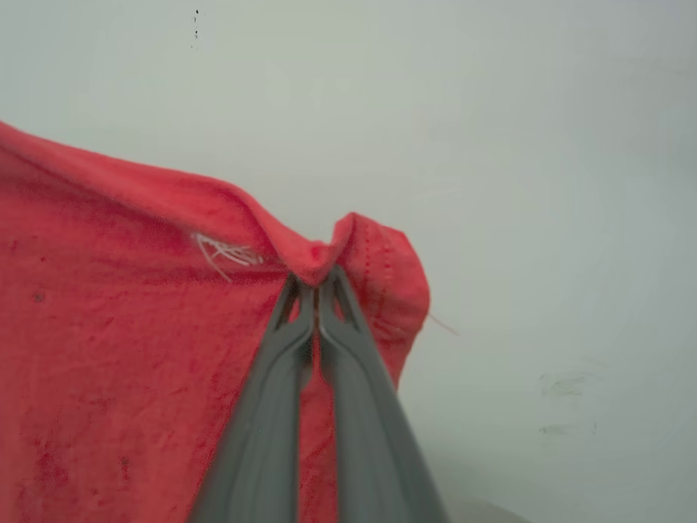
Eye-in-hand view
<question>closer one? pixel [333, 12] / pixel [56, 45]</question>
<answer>Pixel [333, 12]</answer>
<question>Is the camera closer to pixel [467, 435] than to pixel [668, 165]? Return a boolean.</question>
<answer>False</answer>
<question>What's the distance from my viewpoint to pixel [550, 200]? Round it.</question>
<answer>Approx. 20 inches</answer>
